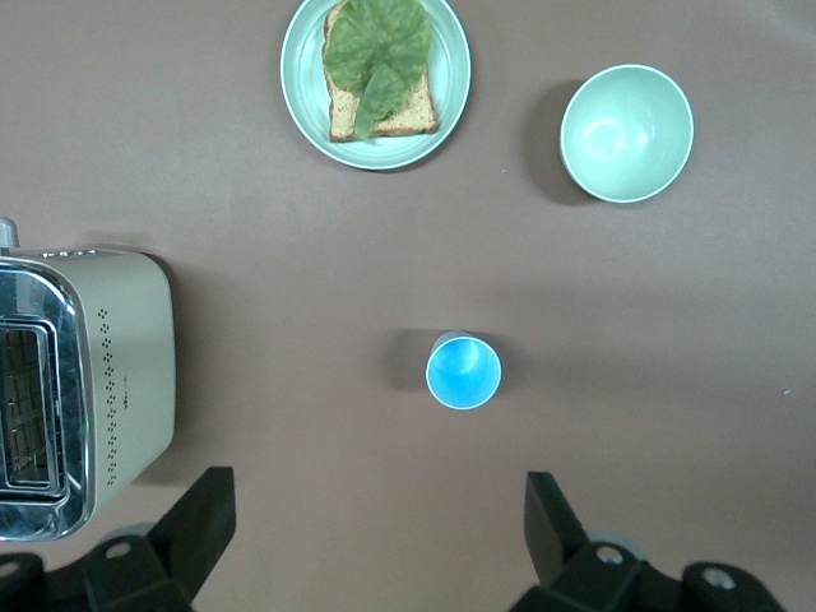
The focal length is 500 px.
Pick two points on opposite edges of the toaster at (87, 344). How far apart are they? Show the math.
Real size ≈ 25.3 cm
Endpoints: (87, 249), (87, 520)
Apparent size = 520 - 249 = 271 px
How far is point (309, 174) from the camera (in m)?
0.554
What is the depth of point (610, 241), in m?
0.568
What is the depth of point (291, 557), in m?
0.634
